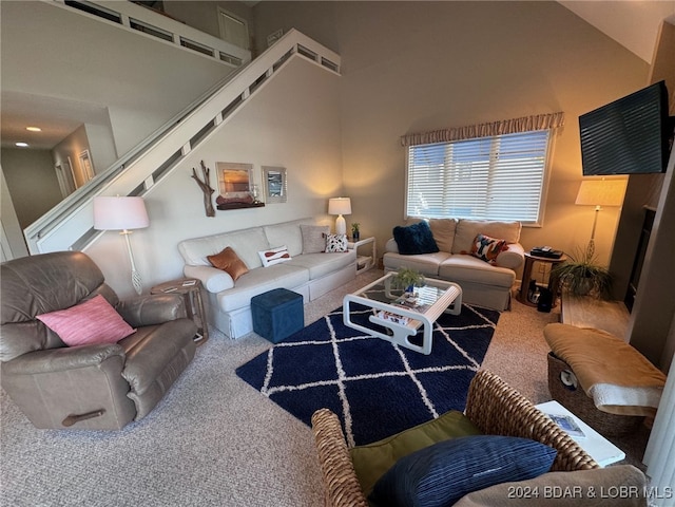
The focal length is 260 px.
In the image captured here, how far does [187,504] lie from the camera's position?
1202 millimetres

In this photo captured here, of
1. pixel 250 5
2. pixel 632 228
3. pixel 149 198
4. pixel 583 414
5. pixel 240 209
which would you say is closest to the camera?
pixel 583 414

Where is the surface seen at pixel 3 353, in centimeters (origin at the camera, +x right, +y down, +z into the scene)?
(-176, 52, 139)

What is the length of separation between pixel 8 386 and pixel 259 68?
3.68 metres

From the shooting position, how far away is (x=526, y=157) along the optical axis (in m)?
3.22

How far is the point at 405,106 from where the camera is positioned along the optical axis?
391 centimetres

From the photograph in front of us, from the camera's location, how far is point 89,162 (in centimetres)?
396

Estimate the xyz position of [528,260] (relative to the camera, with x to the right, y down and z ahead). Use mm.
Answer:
(2089, 75, 2885)

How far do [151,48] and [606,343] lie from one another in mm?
5340

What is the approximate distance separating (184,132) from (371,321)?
276 centimetres

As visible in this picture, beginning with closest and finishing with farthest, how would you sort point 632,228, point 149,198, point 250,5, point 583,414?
point 583,414 < point 632,228 < point 149,198 < point 250,5

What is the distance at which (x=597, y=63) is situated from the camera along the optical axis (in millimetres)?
2729

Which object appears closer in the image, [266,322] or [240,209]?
[266,322]

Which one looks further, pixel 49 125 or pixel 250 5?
pixel 250 5

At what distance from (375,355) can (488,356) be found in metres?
0.91

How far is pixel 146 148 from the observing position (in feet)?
10.9

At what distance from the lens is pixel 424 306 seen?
2289 millimetres

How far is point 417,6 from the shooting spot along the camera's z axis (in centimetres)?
351

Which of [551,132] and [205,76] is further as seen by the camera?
[205,76]

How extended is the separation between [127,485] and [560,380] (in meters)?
2.36

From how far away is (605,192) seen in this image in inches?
100.0

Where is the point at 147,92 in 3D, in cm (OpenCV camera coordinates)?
(-247, -209, 343)

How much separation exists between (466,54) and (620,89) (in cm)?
165
